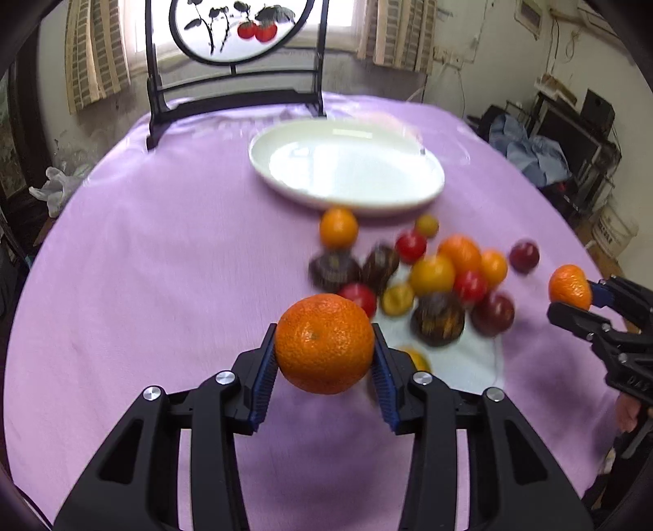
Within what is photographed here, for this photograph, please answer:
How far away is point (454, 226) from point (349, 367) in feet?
0.825

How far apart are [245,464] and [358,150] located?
396 millimetres

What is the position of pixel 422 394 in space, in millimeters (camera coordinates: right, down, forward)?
(32, 40, 68)

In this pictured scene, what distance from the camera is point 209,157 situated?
1.043ft

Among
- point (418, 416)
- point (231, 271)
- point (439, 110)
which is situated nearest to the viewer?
point (418, 416)

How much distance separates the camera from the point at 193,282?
19.4 cm

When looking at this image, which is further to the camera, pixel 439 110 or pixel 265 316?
pixel 439 110

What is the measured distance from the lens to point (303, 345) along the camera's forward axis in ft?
0.306

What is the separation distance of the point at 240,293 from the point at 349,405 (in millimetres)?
119

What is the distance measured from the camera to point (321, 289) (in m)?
0.203

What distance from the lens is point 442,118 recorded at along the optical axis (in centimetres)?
52.9

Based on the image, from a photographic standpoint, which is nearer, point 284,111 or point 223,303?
point 223,303

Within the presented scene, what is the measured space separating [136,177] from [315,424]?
39.2 centimetres

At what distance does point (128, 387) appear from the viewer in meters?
0.131

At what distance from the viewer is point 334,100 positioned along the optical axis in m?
0.520

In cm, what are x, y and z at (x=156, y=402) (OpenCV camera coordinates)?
(-5.2, 4.2, 5.8)

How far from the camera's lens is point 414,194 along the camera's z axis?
28.7cm
